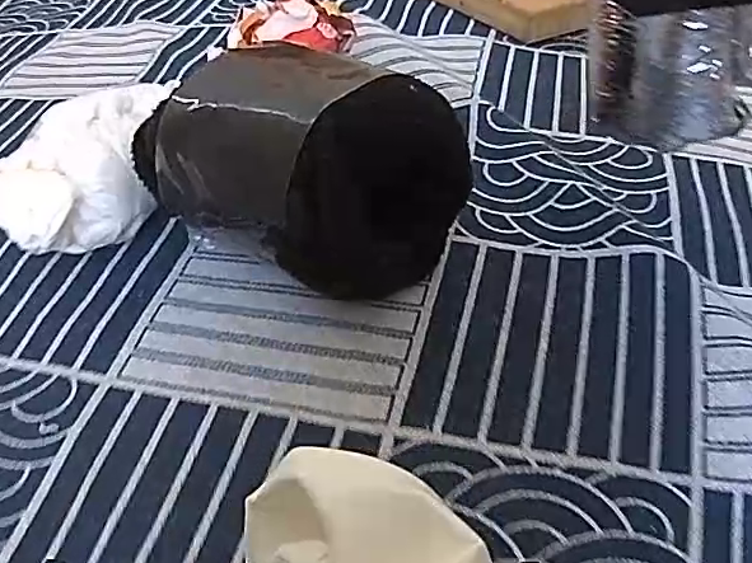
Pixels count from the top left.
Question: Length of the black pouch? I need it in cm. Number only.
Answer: 8.3

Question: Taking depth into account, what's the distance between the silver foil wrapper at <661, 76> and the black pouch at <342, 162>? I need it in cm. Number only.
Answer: 7.8

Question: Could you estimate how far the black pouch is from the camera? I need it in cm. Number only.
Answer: 17.8

